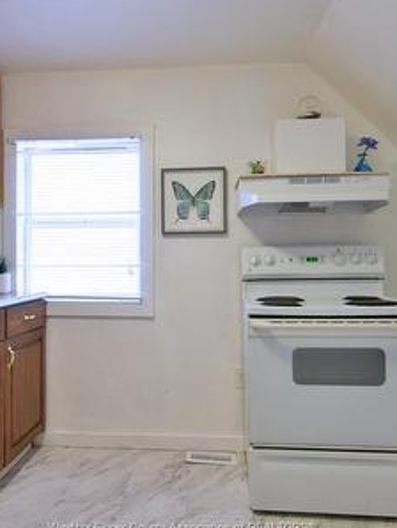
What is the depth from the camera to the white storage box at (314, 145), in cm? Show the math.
Opposite edges: (273, 145), (346, 145)
Physical size across the view: about 35.8 cm
Size in the image = 346 - 273 = 73 px
Focal length: about 450 px
Distance from the camera = focal length * physical size / size in the image = 450 * 35.8 / 73 = 220.7 cm
